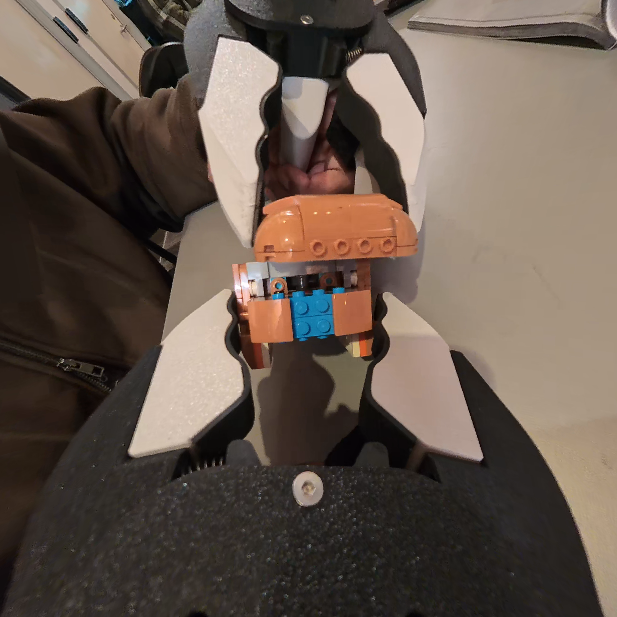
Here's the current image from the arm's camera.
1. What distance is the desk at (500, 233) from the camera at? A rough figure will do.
14cm
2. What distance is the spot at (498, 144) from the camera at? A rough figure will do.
16cm
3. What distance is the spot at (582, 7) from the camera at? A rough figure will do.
16cm
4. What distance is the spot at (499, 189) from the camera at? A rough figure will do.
15cm
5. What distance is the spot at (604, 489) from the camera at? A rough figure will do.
9cm
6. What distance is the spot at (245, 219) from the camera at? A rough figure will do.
9cm
